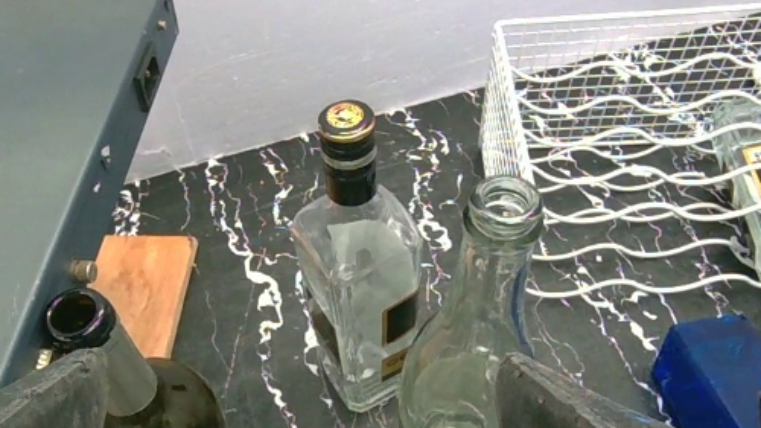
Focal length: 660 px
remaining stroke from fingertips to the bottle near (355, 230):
0.185 m
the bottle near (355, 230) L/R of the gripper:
right
